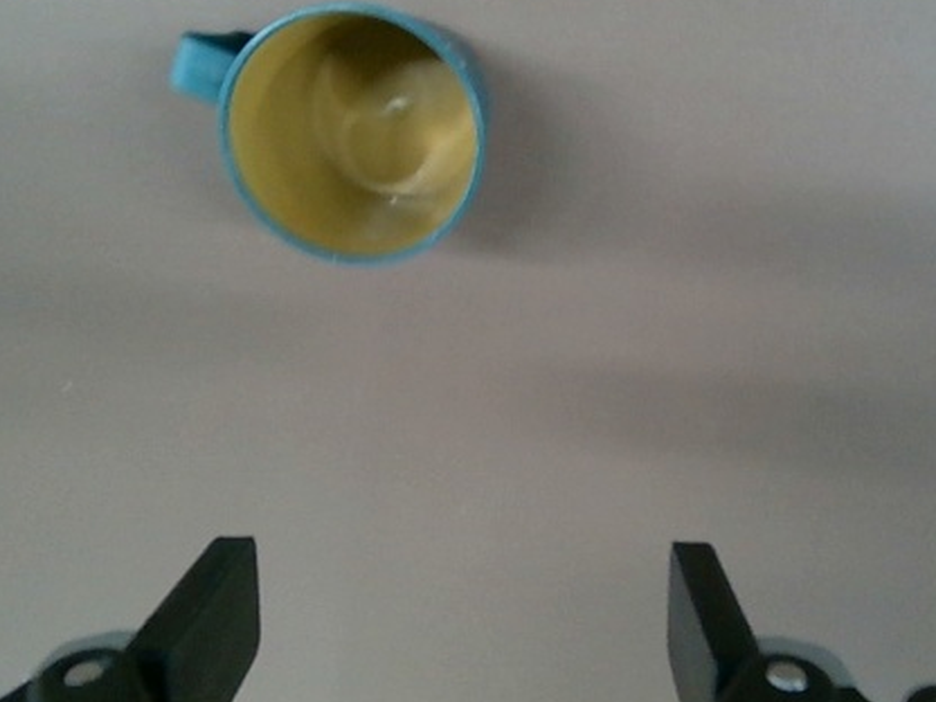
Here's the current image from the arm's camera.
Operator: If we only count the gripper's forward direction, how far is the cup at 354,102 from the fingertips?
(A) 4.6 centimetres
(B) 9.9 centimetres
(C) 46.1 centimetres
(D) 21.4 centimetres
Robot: D
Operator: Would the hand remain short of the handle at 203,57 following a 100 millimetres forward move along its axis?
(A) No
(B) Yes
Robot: B
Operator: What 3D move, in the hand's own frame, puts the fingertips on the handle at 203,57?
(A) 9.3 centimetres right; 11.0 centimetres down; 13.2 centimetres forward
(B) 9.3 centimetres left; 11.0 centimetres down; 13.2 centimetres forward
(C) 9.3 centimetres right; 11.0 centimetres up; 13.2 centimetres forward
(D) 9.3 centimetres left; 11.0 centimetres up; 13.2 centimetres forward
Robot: D
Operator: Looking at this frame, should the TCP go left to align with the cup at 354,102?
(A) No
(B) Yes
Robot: B
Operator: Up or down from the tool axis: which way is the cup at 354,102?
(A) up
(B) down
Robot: A
